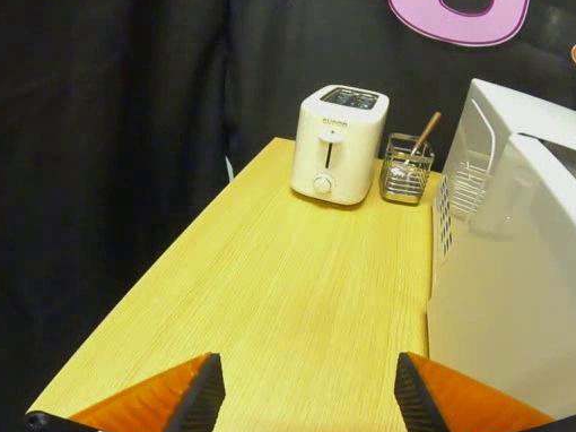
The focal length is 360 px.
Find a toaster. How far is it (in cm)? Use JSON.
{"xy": [338, 143], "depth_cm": 49.5}
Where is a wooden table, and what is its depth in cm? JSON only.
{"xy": [291, 288], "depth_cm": 39.3}
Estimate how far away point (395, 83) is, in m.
0.67
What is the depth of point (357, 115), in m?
0.48
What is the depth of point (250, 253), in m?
0.43
